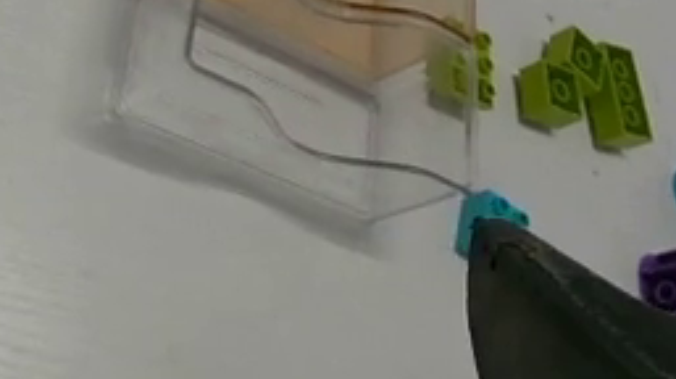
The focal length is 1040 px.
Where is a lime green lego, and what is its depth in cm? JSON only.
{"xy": [619, 119], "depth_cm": 63.9}
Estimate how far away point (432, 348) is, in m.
0.511
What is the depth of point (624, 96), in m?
0.649
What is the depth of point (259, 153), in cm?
48.7
